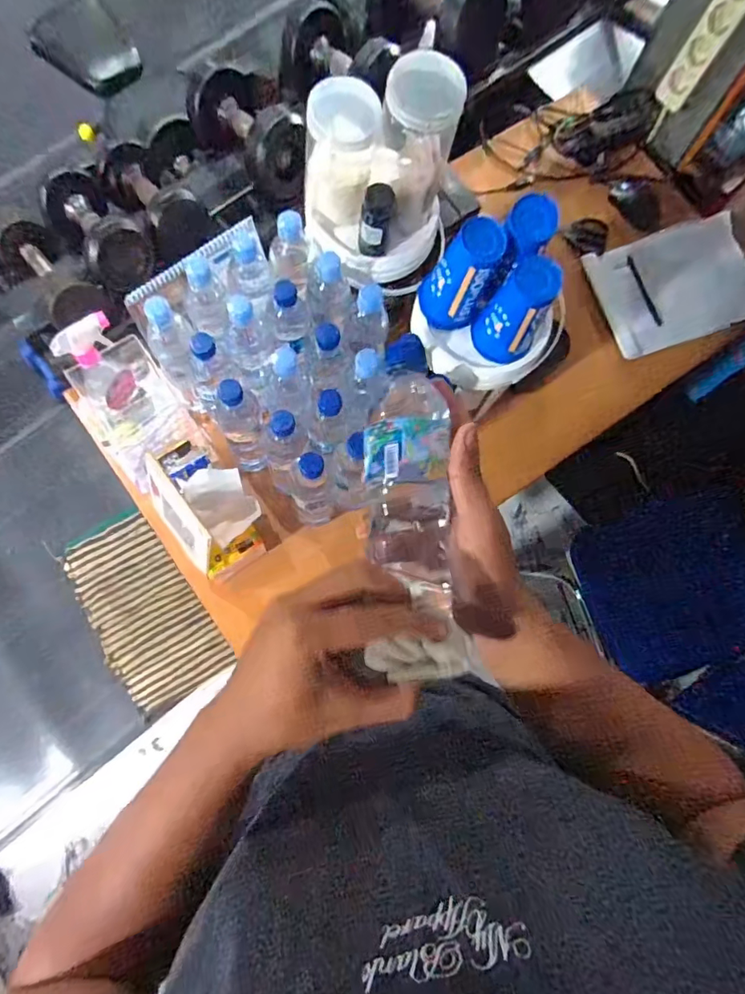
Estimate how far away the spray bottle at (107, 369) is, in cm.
79.6
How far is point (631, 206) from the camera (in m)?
1.020
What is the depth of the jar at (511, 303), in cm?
64.6
